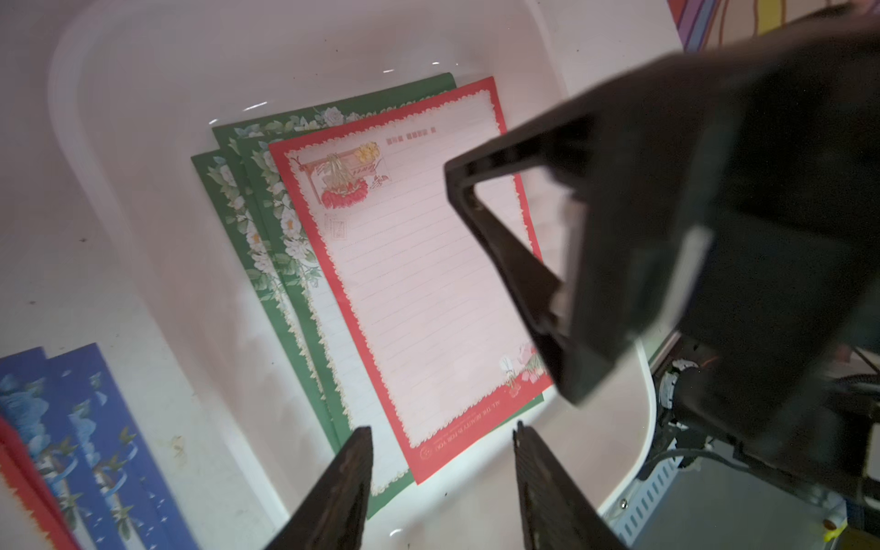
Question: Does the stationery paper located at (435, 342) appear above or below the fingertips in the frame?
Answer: above

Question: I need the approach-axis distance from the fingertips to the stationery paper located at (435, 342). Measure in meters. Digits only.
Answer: 0.129

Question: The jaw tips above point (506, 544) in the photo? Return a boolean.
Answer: true

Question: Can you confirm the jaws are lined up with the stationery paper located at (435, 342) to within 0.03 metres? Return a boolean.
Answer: false

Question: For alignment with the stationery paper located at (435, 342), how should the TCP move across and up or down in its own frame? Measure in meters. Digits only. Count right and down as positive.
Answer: [-0.005, 0.068]

